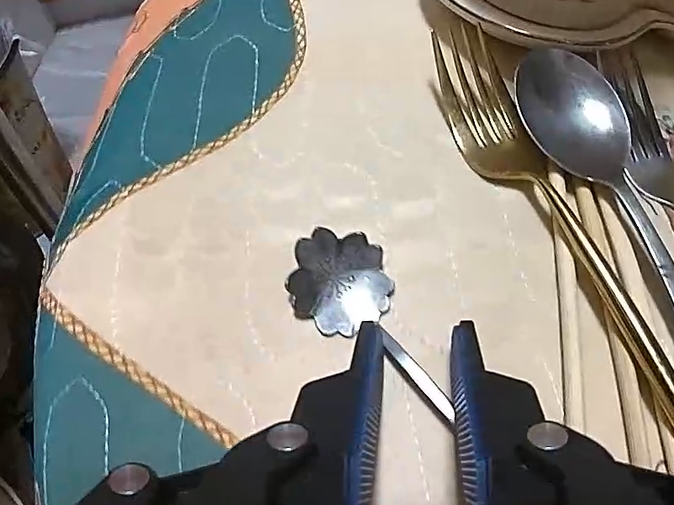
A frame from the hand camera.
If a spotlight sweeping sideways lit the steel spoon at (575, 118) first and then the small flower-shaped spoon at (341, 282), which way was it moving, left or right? left
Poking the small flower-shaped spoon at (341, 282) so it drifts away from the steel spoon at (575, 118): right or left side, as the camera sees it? right
